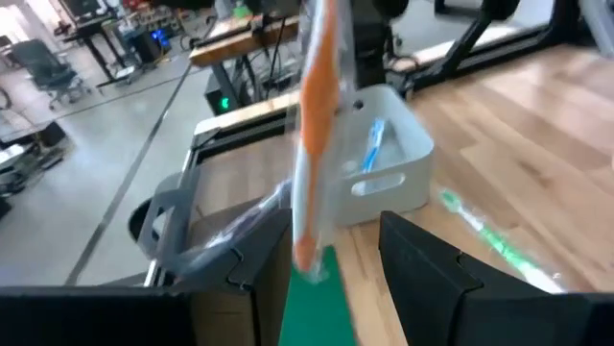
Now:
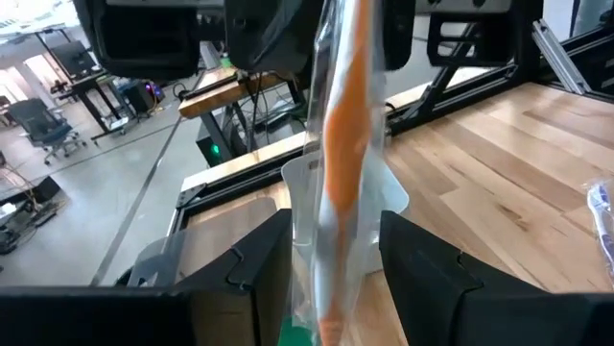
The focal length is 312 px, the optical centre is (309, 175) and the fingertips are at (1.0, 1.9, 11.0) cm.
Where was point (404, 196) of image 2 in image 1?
[428, 144]
